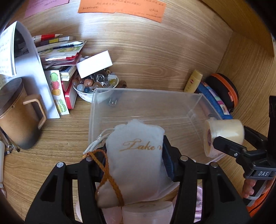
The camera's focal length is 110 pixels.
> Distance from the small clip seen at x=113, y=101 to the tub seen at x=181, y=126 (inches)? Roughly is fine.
From the tub seen at x=181, y=126 to the small clip seen at x=113, y=101 it is 7 inches.
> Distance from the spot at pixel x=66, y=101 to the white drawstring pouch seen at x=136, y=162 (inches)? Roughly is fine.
From the white drawstring pouch seen at x=136, y=162 to the spot at pixel x=66, y=101 it is 7 inches.
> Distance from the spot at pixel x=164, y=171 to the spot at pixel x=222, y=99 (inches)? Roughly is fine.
From the spot at pixel x=222, y=99 to the spot at pixel x=164, y=171 it is 14 inches.
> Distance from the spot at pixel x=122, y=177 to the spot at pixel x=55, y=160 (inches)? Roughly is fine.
From the spot at pixel x=55, y=160 to the spot at pixel x=122, y=177 it is 6 inches.
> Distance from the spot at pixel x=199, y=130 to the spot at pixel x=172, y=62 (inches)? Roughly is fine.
From the spot at pixel x=172, y=62 to the spot at pixel x=199, y=130 it is 9 inches.
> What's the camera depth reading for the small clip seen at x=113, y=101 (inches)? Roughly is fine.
From where the picture was taken, the small clip seen at x=113, y=101 is about 8 inches away.
